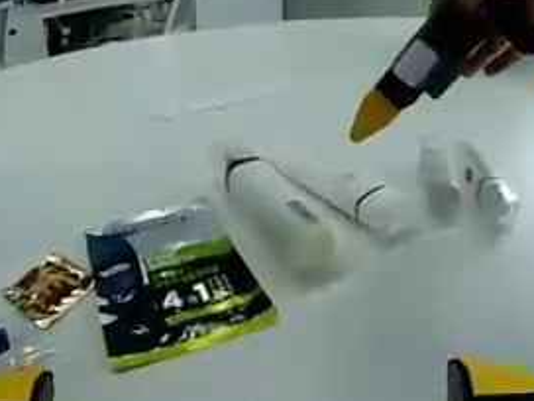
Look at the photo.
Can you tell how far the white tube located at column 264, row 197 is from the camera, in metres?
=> Approx. 0.341 metres
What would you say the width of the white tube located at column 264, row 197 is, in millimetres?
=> Approx. 43 millimetres
